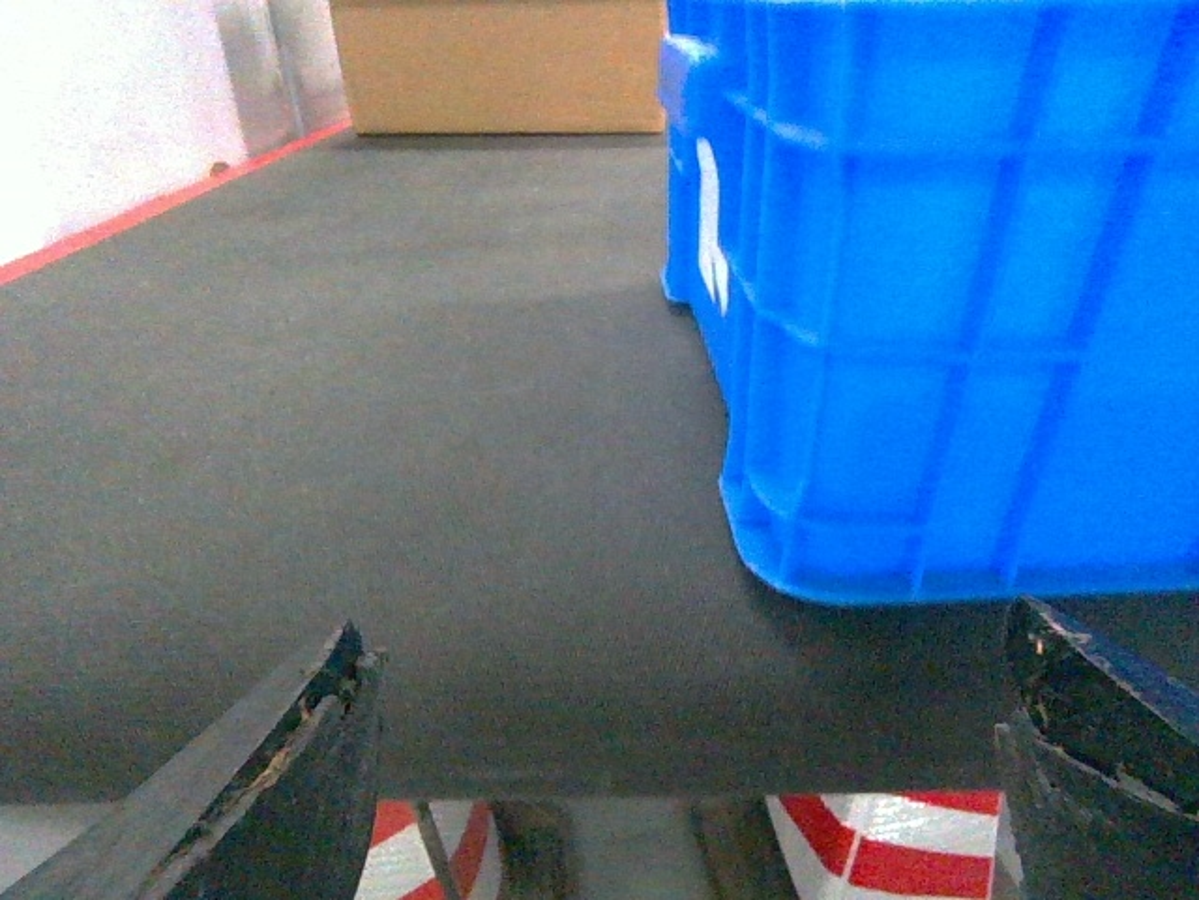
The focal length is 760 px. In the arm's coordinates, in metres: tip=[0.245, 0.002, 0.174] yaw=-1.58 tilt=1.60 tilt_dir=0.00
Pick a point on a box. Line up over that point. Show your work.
Box: pixel (958, 299)
Spot straight below the gripper: below the picture
Gap right in the picture ≈ 0.072 m
Gap up in the picture ≈ 0.099 m
Picture right, in the arm's axes = (cos(yaw), sin(yaw)) = (cos(-1.58), sin(-1.58)) = (-0.009, -1.000)
Picture up, in the arm's axes = (-sin(yaw), cos(yaw)) = (1.000, -0.009)
Move = gap right × picture right + gap up × picture up = 0.072 × (-0.009, -1.000) + 0.099 × (1.000, -0.009) = (0.098, -0.073) m
Goal = tip + move = (0.245, 0.002) + (0.098, -0.073) = (0.343, -0.071) m
Distance to move = √(0.098² + (-0.073)²) = 0.122 m
Lined up before moving (within 0.02 m)? 0.122 ≥ 0.02, so no
